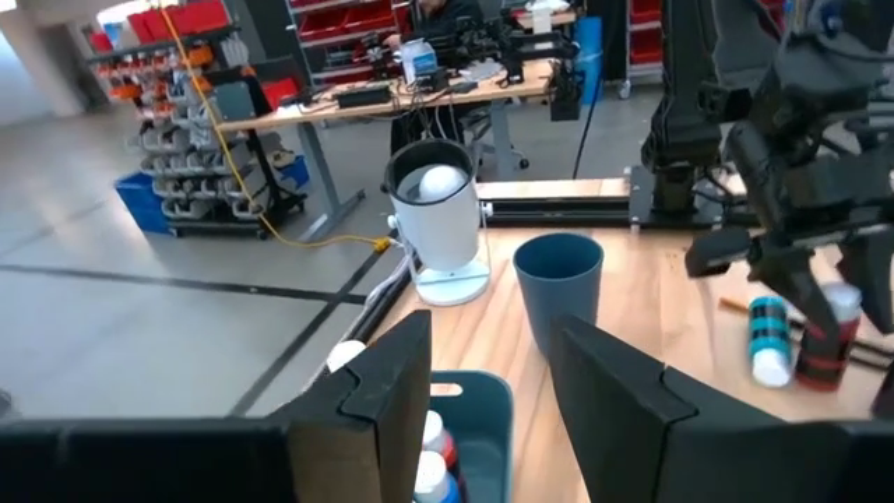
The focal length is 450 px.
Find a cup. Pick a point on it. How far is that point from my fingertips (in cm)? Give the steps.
Where the fingertips would meet: pixel (492, 334), depth ~ 11.0 cm
Cup: pixel (556, 260), depth ~ 47.4 cm
Ahead = object depth - fingertip depth = 47.4 - 11.0 = 36.4 cm
Right of the fingertips ~ 10.1 cm
Down from the fingertips ~ -1.4 cm
Straight-line distance = sqrt(ahead**2 + right**2 + down**2) = sqrt(36.4**2 + 10.1**2 + (-1.4)**2) = 37.8 cm
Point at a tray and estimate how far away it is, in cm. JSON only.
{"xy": [477, 411], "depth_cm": 39.6}
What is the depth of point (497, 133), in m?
2.456
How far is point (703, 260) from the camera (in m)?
0.390
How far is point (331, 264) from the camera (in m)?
2.493
